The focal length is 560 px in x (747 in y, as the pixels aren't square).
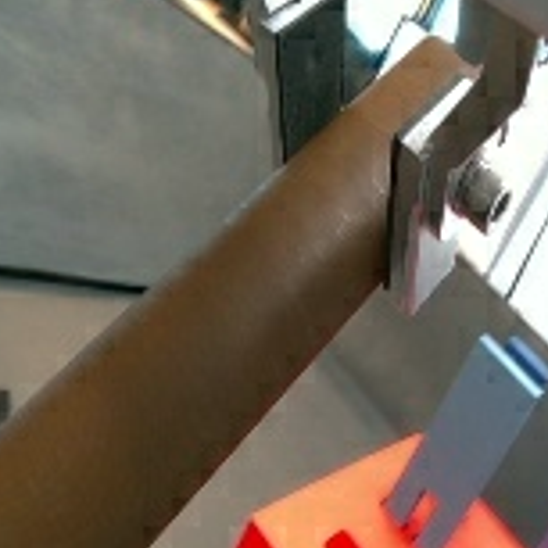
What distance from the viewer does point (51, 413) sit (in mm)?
109

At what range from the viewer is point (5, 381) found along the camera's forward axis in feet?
1.033

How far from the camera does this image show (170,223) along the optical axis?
493 millimetres

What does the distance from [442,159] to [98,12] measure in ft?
1.375

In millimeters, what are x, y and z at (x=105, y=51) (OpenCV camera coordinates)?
(-131, -131, 466)

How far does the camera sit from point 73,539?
10.2 centimetres

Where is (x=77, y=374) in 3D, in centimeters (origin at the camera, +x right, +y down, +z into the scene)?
(-3.8, 1.5, 11.4)

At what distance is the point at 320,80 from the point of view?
0.460 feet

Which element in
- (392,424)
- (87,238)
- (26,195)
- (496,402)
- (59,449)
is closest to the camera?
(59,449)

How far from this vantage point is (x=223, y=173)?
22.06 inches

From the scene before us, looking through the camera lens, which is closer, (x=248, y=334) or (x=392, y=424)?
(x=248, y=334)

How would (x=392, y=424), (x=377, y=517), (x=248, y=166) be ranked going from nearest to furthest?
(x=377, y=517)
(x=392, y=424)
(x=248, y=166)

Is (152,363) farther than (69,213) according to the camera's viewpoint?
No

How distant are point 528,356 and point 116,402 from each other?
1.029 feet

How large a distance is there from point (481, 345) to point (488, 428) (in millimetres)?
35

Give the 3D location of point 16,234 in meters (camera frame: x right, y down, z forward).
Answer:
(-0.167, -0.018, 0.385)

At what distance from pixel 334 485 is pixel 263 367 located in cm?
21.8

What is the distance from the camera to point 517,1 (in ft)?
0.225

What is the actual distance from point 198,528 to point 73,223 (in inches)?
7.76

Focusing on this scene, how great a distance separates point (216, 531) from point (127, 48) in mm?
313

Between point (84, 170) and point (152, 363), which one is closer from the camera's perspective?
point (152, 363)

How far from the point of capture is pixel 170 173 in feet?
1.648

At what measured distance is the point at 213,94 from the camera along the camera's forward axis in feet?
1.860
